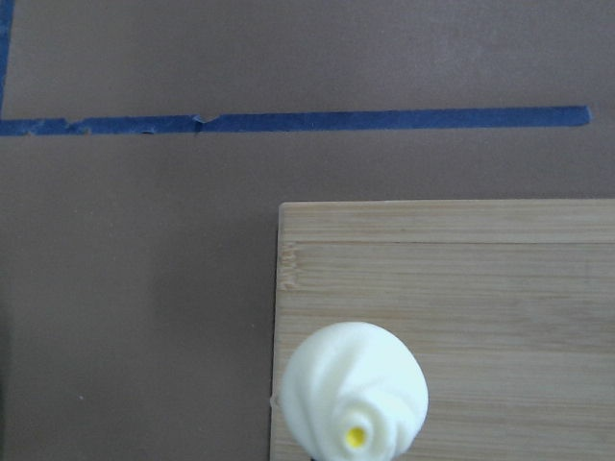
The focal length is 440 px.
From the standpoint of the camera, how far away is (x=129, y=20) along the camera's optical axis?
0.845 ft

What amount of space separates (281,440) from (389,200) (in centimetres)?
12.5

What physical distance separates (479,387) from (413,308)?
0.141 feet

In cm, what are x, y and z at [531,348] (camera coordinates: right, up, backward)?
(9.7, -5.2, -19.1)

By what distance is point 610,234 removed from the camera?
7.61 inches

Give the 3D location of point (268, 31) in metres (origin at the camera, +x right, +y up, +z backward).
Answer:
(-0.022, 0.110, -0.245)

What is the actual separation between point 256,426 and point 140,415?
6.1 centimetres

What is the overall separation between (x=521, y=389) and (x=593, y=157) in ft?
0.382

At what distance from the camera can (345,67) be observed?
237mm

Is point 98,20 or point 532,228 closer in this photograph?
point 532,228

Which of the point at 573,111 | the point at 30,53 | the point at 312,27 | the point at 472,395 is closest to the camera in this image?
the point at 472,395

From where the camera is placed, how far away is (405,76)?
9.12 inches

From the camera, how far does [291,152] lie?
23.5 centimetres

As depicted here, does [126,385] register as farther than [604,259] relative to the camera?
Yes

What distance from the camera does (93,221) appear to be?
0.245 m

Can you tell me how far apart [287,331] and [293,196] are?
6.9 cm

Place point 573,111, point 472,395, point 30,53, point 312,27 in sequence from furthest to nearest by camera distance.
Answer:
point 30,53
point 312,27
point 573,111
point 472,395

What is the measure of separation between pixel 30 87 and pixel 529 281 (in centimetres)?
29.0

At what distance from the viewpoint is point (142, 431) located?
8.93 inches

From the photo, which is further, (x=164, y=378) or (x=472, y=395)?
(x=164, y=378)

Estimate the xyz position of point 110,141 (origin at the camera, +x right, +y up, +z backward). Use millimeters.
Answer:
(-111, 49, -250)

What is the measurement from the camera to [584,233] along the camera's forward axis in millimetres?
195

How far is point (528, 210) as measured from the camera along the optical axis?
0.200 metres
